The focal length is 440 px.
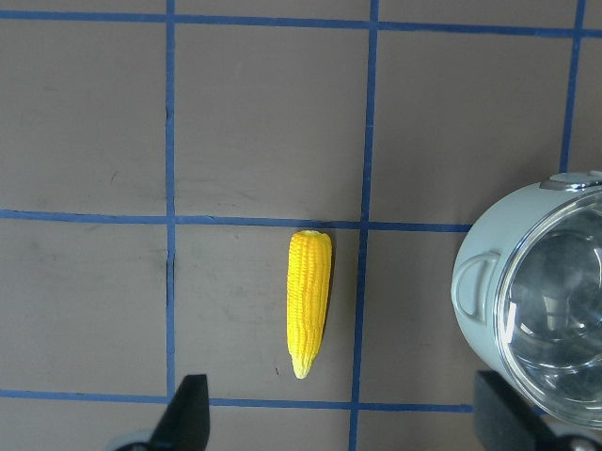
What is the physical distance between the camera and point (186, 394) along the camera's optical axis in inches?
5.13

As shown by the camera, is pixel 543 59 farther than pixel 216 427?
No

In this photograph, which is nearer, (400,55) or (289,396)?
(400,55)

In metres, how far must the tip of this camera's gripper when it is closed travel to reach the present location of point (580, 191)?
0.369

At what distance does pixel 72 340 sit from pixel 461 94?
22.66 inches

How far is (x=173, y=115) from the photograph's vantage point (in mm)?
525

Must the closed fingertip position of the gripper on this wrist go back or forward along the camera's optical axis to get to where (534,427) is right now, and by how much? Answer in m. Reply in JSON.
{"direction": "back", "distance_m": 0.050}

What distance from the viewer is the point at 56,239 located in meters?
0.543

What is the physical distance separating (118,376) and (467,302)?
44.2cm

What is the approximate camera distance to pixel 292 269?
509 millimetres

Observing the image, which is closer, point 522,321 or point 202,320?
point 522,321

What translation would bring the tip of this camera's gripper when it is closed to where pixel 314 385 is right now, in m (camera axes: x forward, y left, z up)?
(0.406, -0.001, -0.151)

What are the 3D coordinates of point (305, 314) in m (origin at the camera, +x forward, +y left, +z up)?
(0.508, 0.000, -0.105)

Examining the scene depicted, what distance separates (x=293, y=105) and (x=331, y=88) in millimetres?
50

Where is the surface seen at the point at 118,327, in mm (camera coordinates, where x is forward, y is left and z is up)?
(556, 238, -132)

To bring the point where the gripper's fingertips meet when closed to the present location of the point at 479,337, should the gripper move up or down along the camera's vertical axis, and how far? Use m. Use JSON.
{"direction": "down", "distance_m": 0.058}

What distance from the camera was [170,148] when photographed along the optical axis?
0.530 metres

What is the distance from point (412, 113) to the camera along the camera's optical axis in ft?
1.724

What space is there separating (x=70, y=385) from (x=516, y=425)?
0.598 meters

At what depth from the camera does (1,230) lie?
0.541m

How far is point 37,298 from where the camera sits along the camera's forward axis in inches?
21.70

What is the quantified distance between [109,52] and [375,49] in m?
0.317

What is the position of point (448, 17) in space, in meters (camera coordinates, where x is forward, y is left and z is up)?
(0.512, -0.169, 0.245)

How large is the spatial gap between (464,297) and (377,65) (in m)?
0.285

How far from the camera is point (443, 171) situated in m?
0.533
